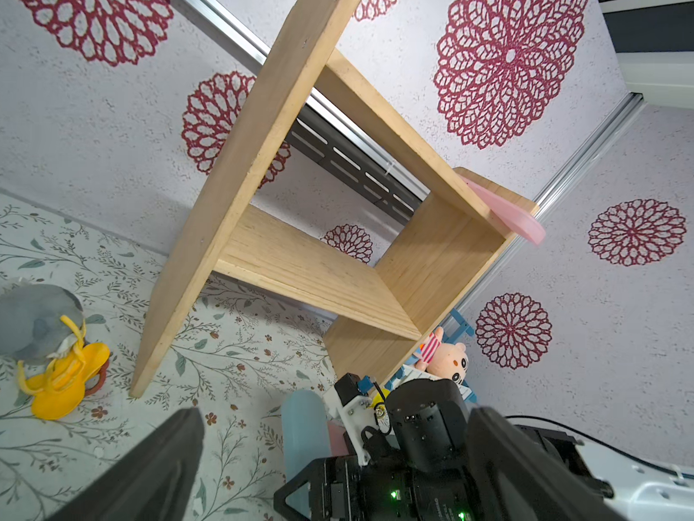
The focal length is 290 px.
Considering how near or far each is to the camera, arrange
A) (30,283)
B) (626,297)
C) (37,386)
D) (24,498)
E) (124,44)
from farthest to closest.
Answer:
(626,297) > (124,44) > (30,283) > (37,386) > (24,498)

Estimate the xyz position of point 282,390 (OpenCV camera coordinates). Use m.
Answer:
(-0.114, 0.212, 0.509)

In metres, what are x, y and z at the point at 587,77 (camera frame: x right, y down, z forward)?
(0.592, -0.424, 0.723)

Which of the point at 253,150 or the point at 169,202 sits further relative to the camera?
the point at 169,202

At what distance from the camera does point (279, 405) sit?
1.581 ft

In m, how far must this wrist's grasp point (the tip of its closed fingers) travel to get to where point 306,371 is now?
0.516

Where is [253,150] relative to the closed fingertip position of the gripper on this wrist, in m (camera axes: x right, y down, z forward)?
(-0.089, -0.149, 0.183)

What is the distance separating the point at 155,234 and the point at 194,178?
0.480 feet

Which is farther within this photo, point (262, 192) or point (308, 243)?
point (262, 192)

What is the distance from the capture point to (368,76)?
0.583 metres

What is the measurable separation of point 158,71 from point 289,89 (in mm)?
395

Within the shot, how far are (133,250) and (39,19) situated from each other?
13.51 inches

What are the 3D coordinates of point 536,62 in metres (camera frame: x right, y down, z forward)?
(0.430, -0.421, 0.664)

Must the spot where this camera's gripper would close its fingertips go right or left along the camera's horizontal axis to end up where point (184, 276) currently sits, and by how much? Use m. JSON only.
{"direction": "left", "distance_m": 0.183}

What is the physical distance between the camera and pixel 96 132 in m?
0.498

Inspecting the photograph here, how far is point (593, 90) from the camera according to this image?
75.0cm

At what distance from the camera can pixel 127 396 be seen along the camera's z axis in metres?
0.348

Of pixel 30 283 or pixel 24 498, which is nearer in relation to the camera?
pixel 24 498

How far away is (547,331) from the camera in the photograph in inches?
31.60

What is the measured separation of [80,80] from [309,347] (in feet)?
1.958

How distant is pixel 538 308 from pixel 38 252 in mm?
1091

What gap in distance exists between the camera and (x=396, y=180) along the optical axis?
0.647 metres

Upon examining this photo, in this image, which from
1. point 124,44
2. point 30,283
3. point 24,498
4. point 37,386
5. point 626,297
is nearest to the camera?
point 24,498

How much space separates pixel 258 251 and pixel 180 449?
0.315 m

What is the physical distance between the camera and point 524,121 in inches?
29.17

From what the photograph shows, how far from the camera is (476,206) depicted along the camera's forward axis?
40.3cm

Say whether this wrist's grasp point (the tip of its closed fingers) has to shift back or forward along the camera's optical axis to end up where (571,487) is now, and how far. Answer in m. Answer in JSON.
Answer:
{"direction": "back", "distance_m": 0.037}
